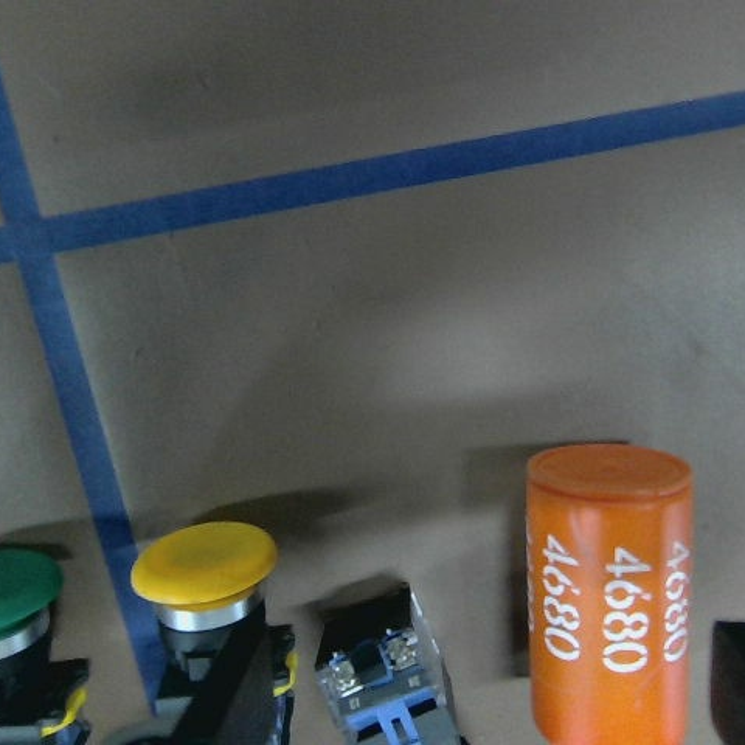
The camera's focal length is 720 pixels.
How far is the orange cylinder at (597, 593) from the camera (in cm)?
19.9
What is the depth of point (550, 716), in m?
0.204
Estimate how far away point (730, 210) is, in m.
0.218
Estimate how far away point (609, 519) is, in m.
0.185
